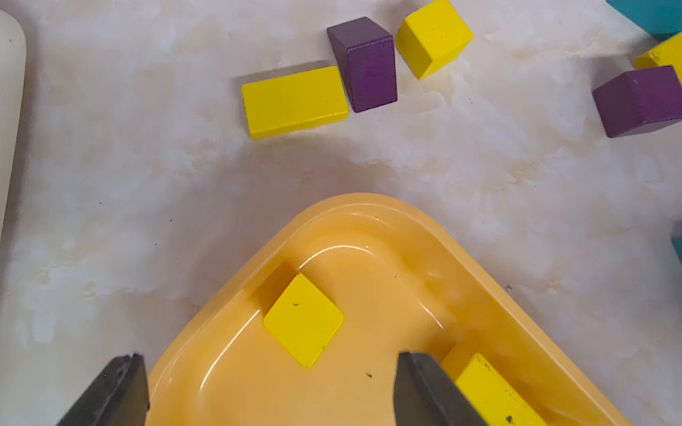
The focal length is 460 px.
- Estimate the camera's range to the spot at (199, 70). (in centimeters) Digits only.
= 27.2
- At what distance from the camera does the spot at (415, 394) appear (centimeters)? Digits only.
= 9.4
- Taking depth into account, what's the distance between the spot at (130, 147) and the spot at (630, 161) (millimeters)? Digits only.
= 301
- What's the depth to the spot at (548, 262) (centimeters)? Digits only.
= 29.1
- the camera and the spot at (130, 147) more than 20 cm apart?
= yes
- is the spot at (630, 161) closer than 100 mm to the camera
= no
